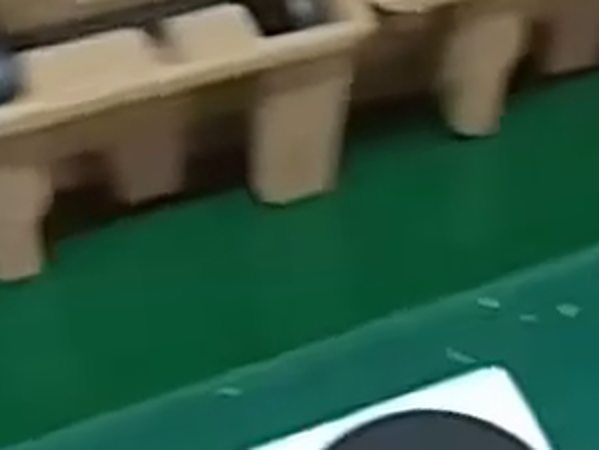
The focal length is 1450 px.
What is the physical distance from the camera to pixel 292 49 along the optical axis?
59.7 centimetres

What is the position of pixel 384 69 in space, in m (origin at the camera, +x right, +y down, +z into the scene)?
(0.040, -0.074, 0.682)

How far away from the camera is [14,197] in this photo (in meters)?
0.61

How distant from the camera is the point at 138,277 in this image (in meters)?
0.70

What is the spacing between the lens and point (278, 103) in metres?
0.64

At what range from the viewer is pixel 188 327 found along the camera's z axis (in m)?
0.72

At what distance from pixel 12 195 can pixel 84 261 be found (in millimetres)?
78

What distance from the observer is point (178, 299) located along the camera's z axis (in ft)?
2.35

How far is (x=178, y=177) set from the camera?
68.4 centimetres

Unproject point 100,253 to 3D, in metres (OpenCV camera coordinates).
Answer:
(-0.092, 0.013, 0.683)

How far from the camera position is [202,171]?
2.259ft

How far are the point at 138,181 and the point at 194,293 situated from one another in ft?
0.26

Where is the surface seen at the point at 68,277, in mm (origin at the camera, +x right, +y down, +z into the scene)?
(-106, 24, 679)

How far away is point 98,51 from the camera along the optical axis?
0.58 meters

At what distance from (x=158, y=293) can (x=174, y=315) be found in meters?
0.02

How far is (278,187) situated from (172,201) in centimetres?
5.6

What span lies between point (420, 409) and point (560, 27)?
28.3cm

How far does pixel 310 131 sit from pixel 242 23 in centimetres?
7.2
